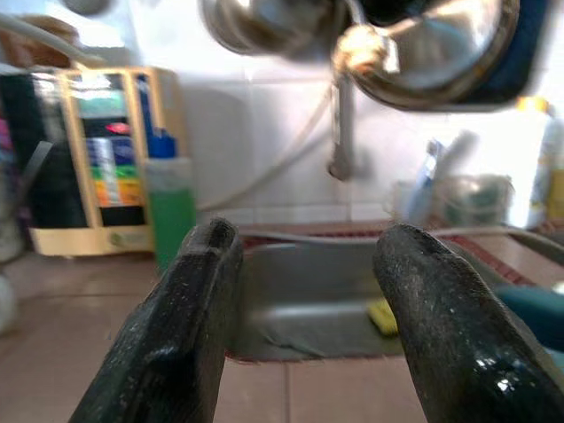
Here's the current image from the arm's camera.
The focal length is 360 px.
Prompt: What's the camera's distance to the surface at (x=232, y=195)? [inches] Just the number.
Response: 27.5

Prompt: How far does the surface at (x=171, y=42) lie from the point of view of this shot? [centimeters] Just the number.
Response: 62.6

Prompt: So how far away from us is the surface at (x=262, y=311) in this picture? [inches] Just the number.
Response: 25.2

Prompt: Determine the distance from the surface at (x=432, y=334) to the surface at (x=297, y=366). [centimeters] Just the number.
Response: 27.9

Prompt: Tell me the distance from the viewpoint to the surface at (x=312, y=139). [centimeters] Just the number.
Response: 67.2

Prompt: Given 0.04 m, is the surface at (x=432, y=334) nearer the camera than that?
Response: No.

